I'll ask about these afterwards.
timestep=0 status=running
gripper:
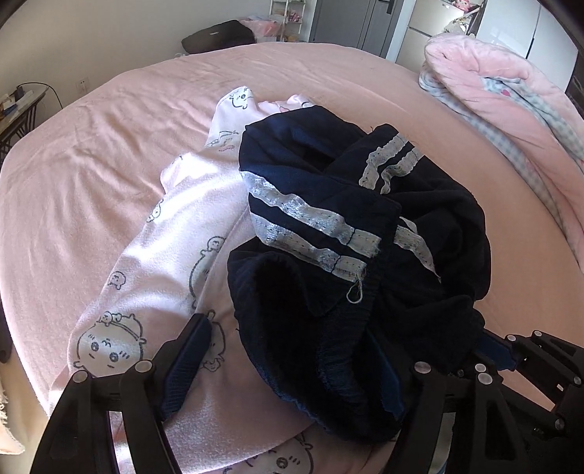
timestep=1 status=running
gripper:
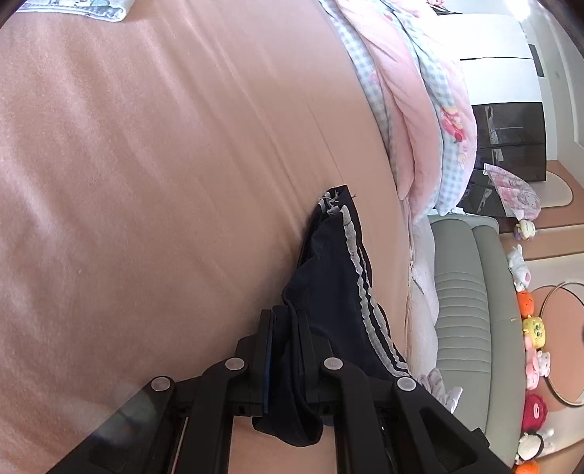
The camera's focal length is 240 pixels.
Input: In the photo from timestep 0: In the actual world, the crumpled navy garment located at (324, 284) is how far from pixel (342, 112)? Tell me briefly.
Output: I'd say 287 mm.
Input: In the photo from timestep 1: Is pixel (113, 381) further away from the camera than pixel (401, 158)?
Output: No
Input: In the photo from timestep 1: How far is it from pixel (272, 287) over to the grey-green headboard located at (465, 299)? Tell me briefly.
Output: Roughly 1158 mm in a straight line.
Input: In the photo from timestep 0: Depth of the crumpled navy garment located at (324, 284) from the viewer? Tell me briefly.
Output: Maybe 100 mm.
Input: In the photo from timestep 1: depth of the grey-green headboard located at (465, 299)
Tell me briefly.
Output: Roughly 903 mm.
